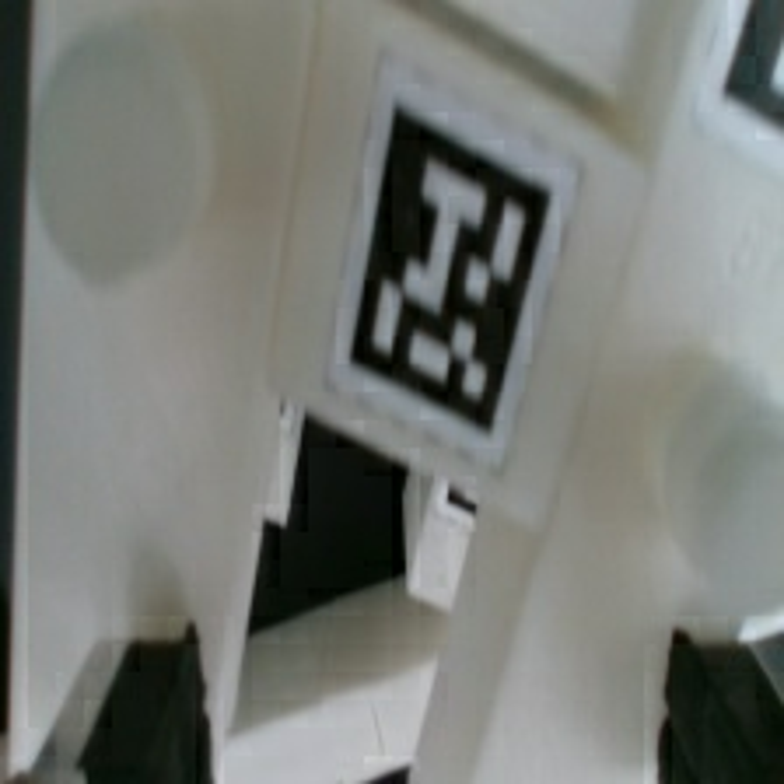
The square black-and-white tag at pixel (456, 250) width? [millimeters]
24
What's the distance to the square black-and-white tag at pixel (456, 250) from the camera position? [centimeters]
6.8
